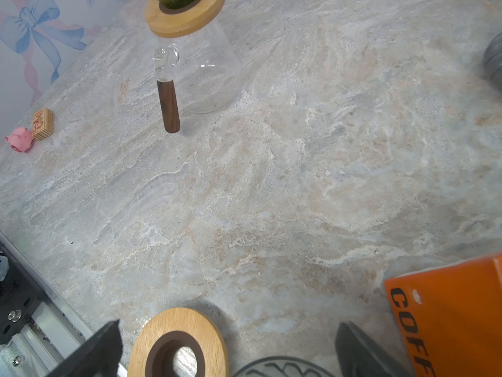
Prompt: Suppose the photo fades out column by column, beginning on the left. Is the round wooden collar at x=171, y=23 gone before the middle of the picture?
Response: yes

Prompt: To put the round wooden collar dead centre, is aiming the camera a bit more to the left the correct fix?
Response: yes

